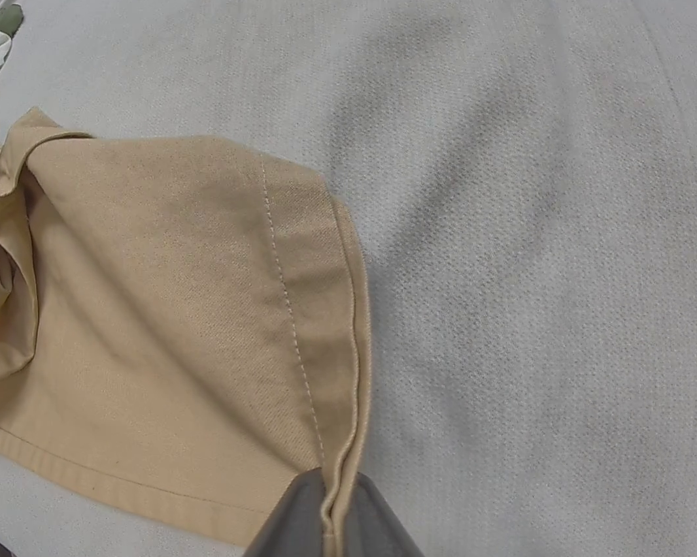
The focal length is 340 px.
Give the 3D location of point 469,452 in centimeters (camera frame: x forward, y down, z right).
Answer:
(10.8, 6.1, 4.4)

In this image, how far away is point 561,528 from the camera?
0.10 meters

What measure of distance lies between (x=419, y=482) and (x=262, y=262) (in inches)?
3.75

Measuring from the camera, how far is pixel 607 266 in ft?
0.36

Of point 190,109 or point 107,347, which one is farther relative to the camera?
point 190,109

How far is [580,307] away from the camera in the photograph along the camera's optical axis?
10.8 centimetres

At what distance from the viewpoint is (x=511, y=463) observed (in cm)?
10.4

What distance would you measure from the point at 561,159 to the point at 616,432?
0.10 meters

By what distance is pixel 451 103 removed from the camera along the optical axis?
0.423ft

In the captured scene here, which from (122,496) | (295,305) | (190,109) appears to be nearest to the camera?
(295,305)

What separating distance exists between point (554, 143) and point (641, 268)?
0.191ft

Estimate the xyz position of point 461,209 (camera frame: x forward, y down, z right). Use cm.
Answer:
(12.2, -2.5, 4.2)

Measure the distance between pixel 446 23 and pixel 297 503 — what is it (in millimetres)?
195

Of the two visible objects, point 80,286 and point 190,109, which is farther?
point 190,109

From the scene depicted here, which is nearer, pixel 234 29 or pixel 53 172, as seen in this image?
pixel 53 172

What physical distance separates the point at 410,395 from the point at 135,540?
0.16 metres

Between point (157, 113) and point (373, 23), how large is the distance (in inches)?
5.00

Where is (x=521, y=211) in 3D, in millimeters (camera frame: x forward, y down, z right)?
(117, -25, 64)

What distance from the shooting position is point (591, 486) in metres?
0.10

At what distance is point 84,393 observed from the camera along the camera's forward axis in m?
0.13

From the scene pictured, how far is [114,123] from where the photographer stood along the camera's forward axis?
17.4 cm

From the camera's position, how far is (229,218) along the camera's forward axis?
102 millimetres

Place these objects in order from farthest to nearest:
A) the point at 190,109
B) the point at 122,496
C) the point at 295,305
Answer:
the point at 190,109 → the point at 122,496 → the point at 295,305
